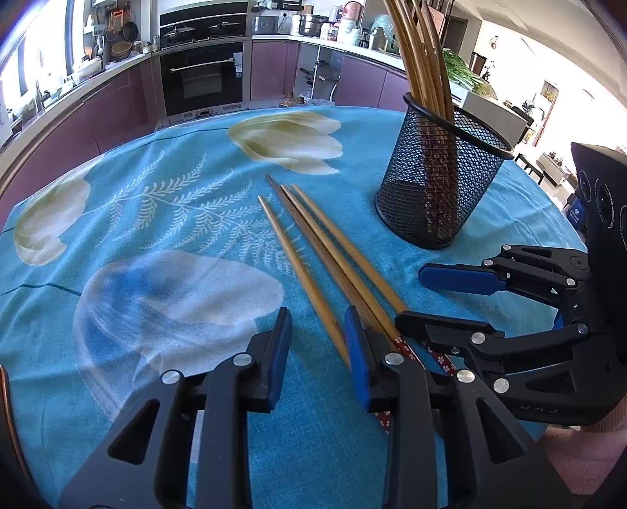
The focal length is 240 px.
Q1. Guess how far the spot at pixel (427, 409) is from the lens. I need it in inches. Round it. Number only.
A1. 2

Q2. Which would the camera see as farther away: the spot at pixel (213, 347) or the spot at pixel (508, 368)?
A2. spot at pixel (213, 347)

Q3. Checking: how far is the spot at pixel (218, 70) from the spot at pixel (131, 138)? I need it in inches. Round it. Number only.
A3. 42

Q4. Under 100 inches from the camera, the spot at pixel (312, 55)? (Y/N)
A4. Y.

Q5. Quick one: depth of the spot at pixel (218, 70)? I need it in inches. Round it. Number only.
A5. 61

